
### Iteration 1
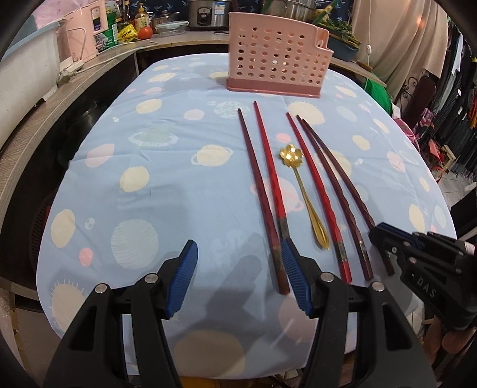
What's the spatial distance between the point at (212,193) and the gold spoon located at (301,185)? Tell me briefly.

I get 90 mm.


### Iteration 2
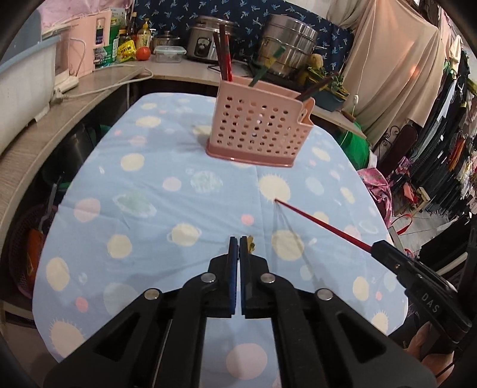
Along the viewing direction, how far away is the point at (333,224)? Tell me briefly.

I'd say 303 mm.


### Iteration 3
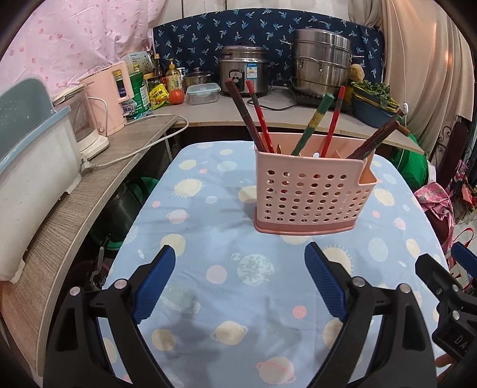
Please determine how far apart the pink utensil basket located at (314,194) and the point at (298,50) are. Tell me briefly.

The distance is about 708 mm.

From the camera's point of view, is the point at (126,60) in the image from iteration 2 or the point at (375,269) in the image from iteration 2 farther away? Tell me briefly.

I'd go with the point at (126,60) in the image from iteration 2.

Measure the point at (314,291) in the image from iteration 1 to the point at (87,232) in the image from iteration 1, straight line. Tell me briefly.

I get 194 mm.

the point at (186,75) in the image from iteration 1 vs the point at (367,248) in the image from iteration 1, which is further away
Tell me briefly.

I'd go with the point at (186,75) in the image from iteration 1.

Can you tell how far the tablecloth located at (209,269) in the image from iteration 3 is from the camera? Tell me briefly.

Estimated at 250 mm.

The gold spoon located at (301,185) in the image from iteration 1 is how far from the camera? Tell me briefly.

181 mm.

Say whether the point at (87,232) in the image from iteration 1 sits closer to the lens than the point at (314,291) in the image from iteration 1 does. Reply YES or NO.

NO.

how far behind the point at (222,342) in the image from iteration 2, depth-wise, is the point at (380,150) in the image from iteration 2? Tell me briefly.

Roughly 967 mm farther from the camera.

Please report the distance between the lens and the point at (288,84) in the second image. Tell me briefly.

Depth: 756 mm.

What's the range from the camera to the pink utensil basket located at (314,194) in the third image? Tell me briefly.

About 227 mm from the camera.

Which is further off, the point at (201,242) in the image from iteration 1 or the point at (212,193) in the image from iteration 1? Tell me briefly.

The point at (212,193) in the image from iteration 1, I'd say.

